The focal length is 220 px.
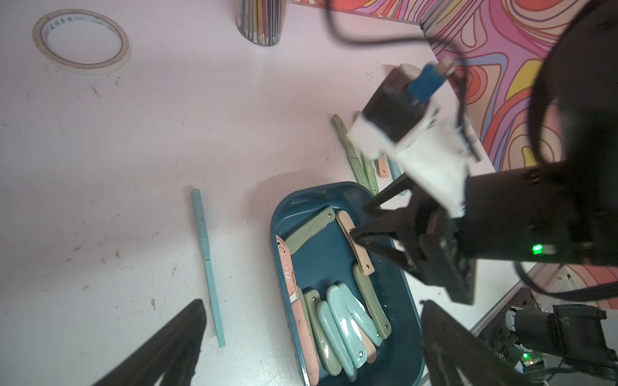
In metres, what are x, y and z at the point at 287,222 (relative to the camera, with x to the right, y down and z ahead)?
(-0.032, 0.043, 0.310)

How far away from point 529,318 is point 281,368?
44.1 cm

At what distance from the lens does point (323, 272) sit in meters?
0.31

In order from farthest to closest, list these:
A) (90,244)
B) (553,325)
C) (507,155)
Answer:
(507,155), (553,325), (90,244)

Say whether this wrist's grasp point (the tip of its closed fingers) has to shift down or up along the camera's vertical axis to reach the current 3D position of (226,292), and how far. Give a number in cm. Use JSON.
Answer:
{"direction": "down", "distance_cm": 6.5}

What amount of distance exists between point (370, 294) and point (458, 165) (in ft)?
0.73

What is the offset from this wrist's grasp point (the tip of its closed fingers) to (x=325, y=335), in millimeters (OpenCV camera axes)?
(20, 123, 180)

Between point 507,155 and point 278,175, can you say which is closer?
point 278,175

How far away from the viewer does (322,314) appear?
0.27 m

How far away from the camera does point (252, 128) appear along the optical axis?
13.38 inches

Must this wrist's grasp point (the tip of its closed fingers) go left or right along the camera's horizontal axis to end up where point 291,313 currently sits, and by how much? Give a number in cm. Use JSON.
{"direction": "left", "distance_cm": 2.0}

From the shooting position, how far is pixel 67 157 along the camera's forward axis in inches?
9.44

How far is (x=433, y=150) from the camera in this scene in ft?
0.45

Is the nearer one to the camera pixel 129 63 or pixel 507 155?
pixel 129 63

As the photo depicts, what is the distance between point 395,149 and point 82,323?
31.4 centimetres

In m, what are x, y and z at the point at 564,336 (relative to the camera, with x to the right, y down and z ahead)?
(0.397, 0.215, 0.337)

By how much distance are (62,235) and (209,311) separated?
6.45 inches

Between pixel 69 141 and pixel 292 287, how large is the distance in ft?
1.00

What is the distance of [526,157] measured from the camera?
0.57 metres

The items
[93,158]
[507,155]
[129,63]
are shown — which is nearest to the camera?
[93,158]

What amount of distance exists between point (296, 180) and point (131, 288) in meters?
0.23

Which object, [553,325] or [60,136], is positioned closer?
[60,136]

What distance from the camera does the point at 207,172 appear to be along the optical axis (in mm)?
293

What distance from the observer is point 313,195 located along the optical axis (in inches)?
11.34

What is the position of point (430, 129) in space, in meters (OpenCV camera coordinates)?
(0.075, -0.035, 0.135)

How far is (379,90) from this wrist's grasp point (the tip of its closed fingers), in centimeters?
11.6

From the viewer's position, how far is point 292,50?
1.402 ft
